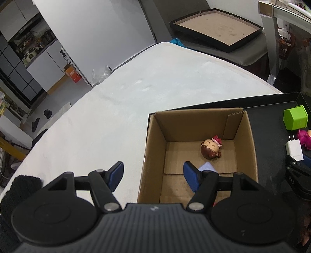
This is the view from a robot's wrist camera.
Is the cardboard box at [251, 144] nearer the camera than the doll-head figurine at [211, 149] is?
yep
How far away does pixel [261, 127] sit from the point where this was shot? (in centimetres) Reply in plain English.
The range from the camera to pixel [261, 127] is 25.1 centimetres.
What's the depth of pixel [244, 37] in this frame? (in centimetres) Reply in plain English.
Measured from the camera, pixel [244, 37] is 42.7 centimetres away.
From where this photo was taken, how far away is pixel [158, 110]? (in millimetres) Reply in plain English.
From the lens, pixel [158, 110] is about 380 millimetres away.
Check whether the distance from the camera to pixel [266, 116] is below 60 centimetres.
yep
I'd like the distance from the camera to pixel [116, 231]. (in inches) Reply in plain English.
In camera coordinates, pixel [116, 231] has a depth of 1.7 inches.
